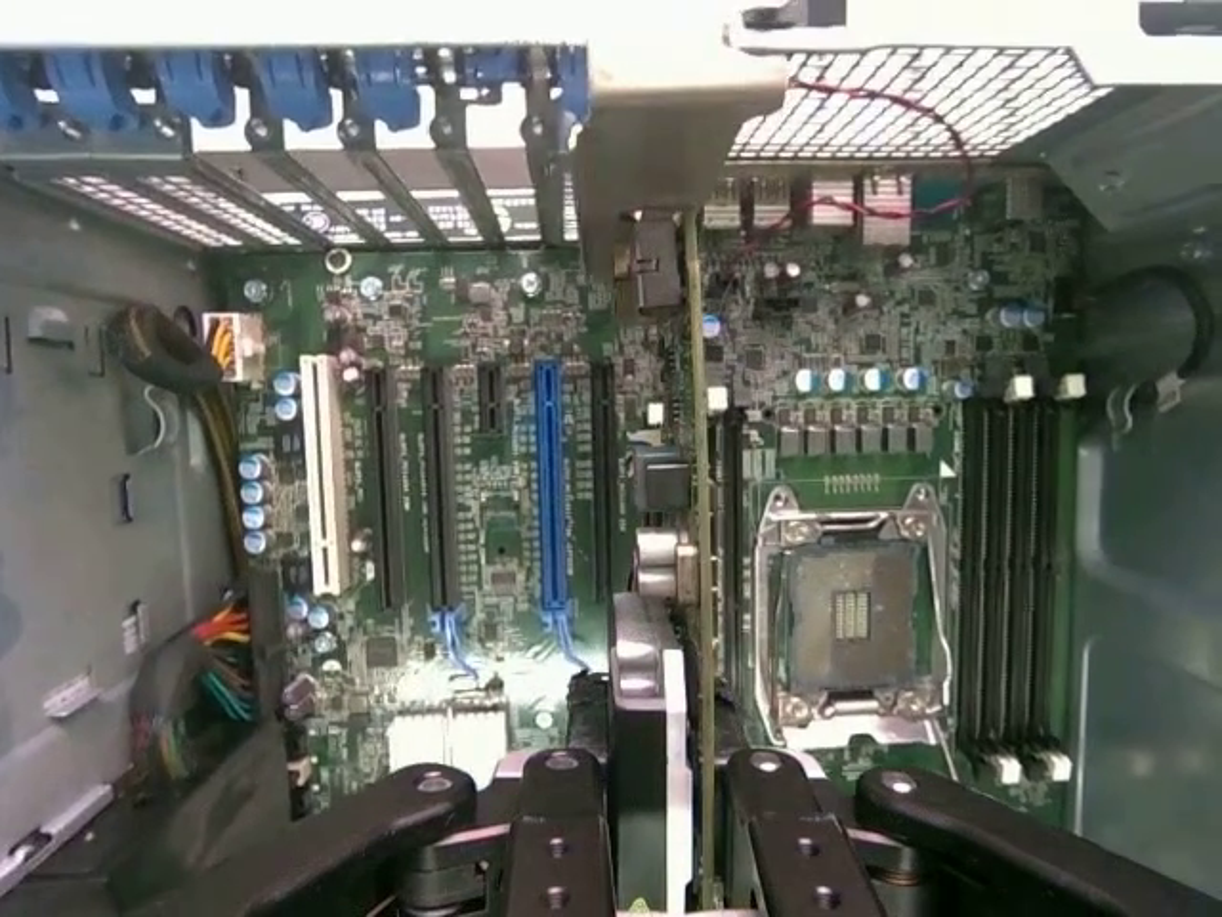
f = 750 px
<question>The CPU socket located at x=850, y=621 — how wide is it in reality? No need to be exact. Reply in plain English.</question>
<answer>The CPU socket located at x=850, y=621 is roughly 7 centimetres across.</answer>
<question>Compare the depth of the gpu located at x=661, y=648 and the CPU socket located at x=850, y=621. Which is farther? Reply in plain English.</question>
<answer>Ranking the gpu located at x=661, y=648 and the CPU socket located at x=850, y=621 by depth, the farther comes out as the CPU socket.</answer>
<question>Report the point-to-point distance between the gpu located at x=661, y=648 and the CPU socket located at x=850, y=621. No need to be exact. Reply in plain English.</question>
<answer>Taking depth into account, the gpu located at x=661, y=648 and the CPU socket located at x=850, y=621 are 19 centimetres apart.</answer>
